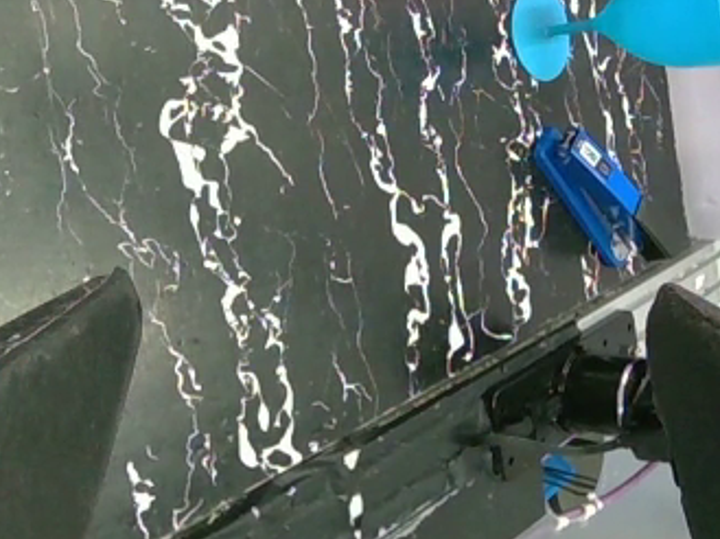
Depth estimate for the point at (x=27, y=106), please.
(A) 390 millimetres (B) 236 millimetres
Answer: (A)
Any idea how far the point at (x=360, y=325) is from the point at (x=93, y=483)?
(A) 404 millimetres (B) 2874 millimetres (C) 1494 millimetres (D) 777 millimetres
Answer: (A)
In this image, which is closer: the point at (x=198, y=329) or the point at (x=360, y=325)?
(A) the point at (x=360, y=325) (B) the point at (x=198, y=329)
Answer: (B)
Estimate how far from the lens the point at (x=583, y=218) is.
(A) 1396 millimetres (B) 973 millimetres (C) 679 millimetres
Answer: (C)
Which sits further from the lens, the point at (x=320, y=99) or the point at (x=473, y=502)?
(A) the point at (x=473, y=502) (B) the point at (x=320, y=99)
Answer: (A)
